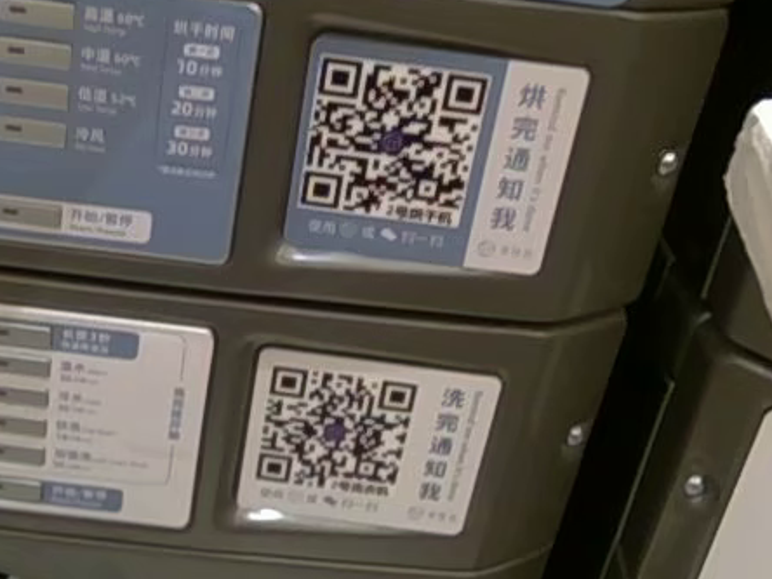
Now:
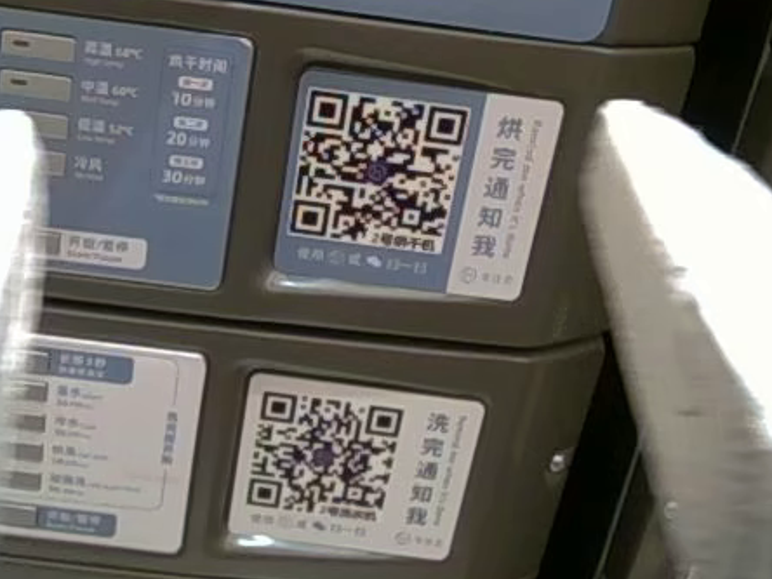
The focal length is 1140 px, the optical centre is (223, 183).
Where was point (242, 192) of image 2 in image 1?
[250, 163]
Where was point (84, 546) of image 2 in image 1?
[89, 521]
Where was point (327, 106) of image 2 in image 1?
[340, 74]
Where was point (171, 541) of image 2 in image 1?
[179, 516]
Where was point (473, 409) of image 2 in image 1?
[490, 384]
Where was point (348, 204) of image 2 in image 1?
[362, 175]
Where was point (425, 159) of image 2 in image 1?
[442, 128]
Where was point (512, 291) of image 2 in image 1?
[531, 265]
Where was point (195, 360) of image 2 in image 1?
[202, 335]
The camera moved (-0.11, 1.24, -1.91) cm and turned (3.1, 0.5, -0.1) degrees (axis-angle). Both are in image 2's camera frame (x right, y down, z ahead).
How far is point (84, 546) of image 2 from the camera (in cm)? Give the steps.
Match in image 1: (89, 521)
Lens distortion: small
Corrected for the turn = (89, 521) rotated by (-3.1, -0.5, 0.1) degrees = (76, 589)
Shift in y = 589 - 546 = 43 px
Pixels from centre = 589 - 183 = 406 px
Depth = (focal length * move down - pixels from centre * move ahead) / shift = (1140 * 1.24 - 406 * (-1.91)) / 43 = (1413.6 - (-775.46)) / 43 = 2189.06 / 43 = 50.9 cm
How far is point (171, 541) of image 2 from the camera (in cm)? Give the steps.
Match in image 1: (179, 516)
Lens distortion: small
Corrected for the turn = (179, 516) rotated by (-3.1, -0.5, 0.1) degrees = (168, 584)
Shift in y = 584 - 541 = 43 px
Pixels from centre = 584 - 183 = 401 px
Depth = (focal length * move down - pixels from centre * move ahead) / shift = (1140 * 1.24 - 401 * (-1.91)) / 43 = (1413.6 - (-765.91)) / 43 = 2179.51 / 43 = 50.7 cm
